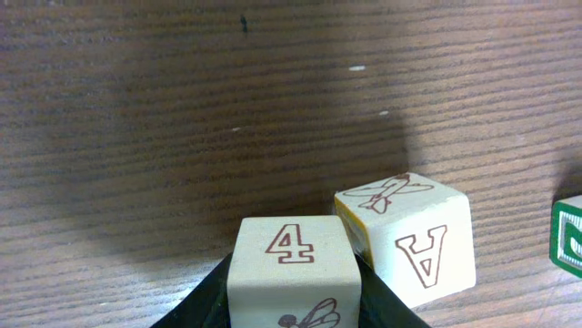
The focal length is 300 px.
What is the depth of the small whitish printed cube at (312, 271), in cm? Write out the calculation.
True size ≈ 3.2 cm
Edge pixels: (229, 271), (358, 271)
Apparent size = 358 - 229 = 129 px
Depth = focal length · true size / apparent size = 300 · 3.2 / 129 = 7.4 cm
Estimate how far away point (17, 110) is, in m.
0.083
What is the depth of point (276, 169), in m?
0.100
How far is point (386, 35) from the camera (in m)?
0.097
